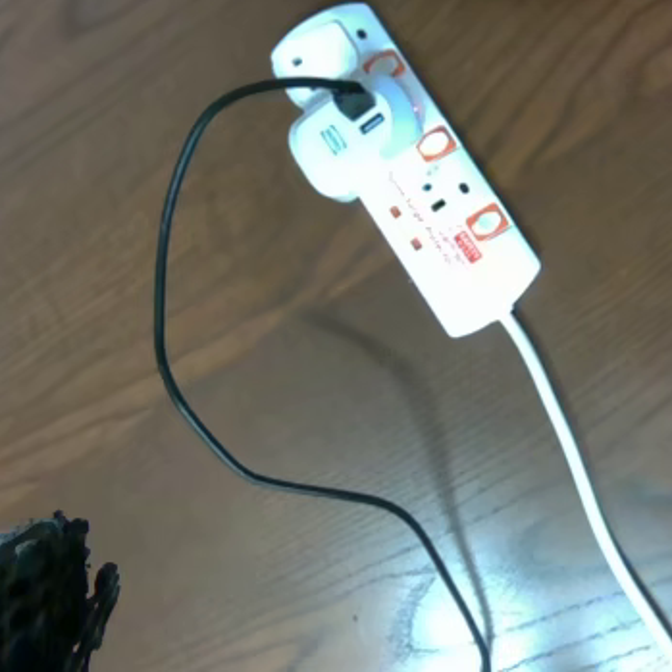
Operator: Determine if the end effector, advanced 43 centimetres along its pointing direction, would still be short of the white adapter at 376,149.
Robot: Nope.
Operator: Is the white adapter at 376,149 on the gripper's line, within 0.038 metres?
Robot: Yep.
